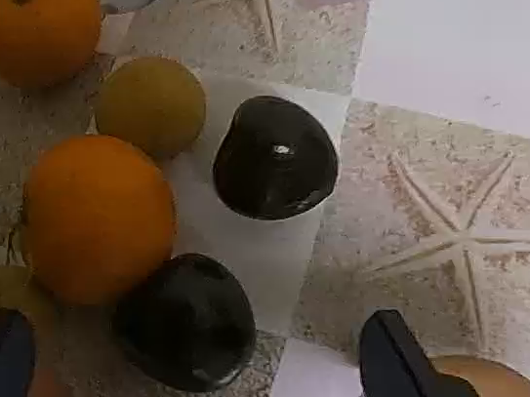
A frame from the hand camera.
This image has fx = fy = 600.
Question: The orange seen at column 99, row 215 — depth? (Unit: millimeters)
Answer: Depth: 117 mm.

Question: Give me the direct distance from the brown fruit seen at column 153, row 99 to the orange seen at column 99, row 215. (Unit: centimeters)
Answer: Approximately 3.4 cm.

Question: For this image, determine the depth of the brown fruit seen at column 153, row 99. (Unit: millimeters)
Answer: I'd estimate 139 mm.

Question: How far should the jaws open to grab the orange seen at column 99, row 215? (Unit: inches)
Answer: Just about 1.2 in.

